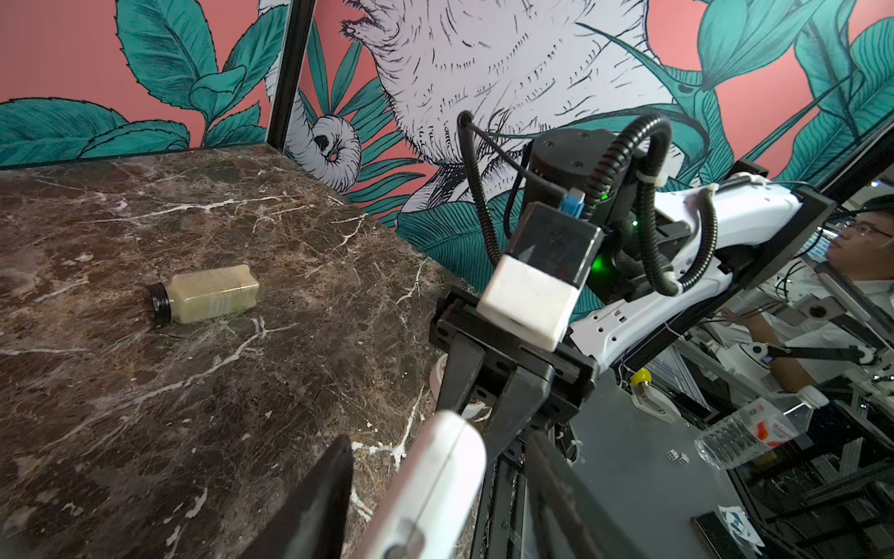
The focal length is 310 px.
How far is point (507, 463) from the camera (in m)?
0.43
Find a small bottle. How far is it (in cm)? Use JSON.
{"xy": [206, 294], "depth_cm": 35.6}
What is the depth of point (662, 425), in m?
0.67
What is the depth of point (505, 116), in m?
0.63
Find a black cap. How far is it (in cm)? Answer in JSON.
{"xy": [159, 301], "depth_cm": 32.8}
